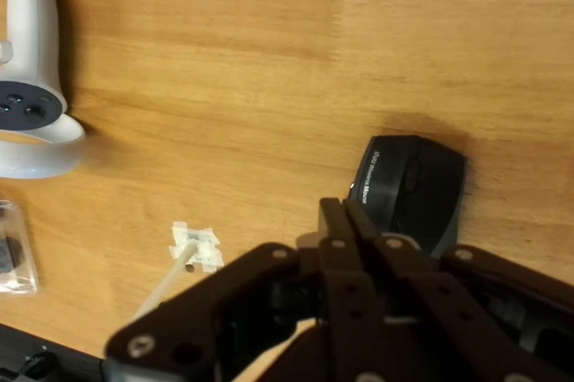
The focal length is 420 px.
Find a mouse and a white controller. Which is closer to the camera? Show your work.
Mouse: pixel (430, 172), depth ≈ 23.3 cm
White controller: pixel (35, 41), depth ≈ 28.1 cm
Compare the depths: 23.3 < 28.1
Closer: mouse
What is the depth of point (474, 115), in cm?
23.3
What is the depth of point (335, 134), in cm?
26.5
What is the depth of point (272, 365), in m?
0.08
